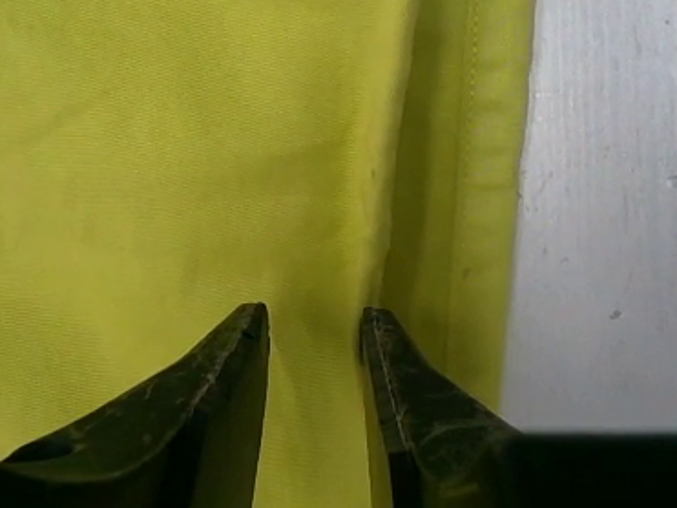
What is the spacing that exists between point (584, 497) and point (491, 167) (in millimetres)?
133

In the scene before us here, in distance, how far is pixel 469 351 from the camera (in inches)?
6.63

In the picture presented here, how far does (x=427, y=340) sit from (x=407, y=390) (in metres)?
0.071

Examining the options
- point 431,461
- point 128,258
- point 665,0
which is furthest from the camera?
point 128,258

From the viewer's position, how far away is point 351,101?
15.8cm

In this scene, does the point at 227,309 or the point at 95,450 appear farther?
the point at 227,309

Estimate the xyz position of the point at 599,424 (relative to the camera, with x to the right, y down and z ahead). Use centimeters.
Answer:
(6.1, 4.0, 16.6)

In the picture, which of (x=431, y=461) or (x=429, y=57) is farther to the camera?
(x=429, y=57)

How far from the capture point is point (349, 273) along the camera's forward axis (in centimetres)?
16.5

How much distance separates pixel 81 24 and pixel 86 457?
0.124 m

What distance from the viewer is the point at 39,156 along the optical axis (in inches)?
6.79

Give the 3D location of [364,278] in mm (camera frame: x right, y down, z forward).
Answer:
(6, 6, 165)

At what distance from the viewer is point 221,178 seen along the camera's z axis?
0.538ft

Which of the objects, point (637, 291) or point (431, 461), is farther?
point (637, 291)

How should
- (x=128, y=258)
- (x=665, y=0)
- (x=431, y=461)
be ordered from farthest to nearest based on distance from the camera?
(x=128, y=258)
(x=665, y=0)
(x=431, y=461)

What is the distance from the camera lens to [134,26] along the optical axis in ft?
0.537

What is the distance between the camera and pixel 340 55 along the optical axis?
0.157m

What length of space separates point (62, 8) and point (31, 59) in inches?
0.56

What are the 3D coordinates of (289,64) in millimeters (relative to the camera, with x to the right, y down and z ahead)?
(-11, -42, 157)

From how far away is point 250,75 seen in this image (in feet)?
0.521

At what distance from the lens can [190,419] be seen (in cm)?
8.8

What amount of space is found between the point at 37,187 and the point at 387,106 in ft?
0.287
